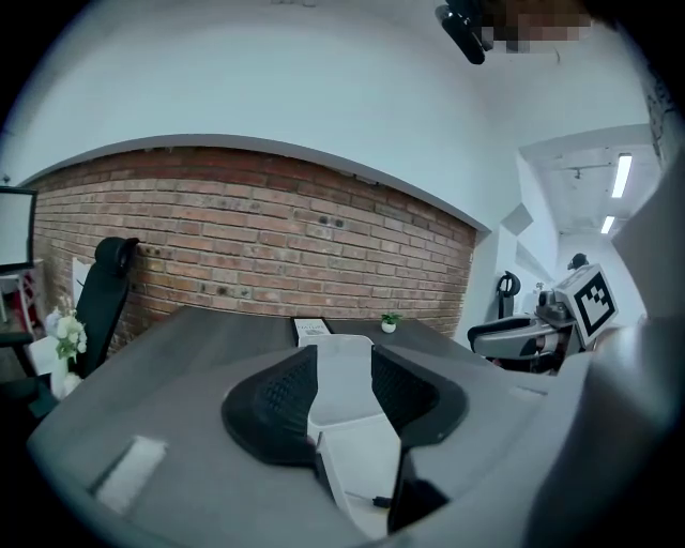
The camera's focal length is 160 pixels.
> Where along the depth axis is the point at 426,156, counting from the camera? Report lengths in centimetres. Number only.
61.9
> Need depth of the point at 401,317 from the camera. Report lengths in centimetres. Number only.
85.9
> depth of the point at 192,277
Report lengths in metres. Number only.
0.520
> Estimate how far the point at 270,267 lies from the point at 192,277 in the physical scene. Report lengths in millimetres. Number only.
342
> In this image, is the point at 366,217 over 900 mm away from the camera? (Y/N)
N
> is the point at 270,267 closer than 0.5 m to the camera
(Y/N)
N
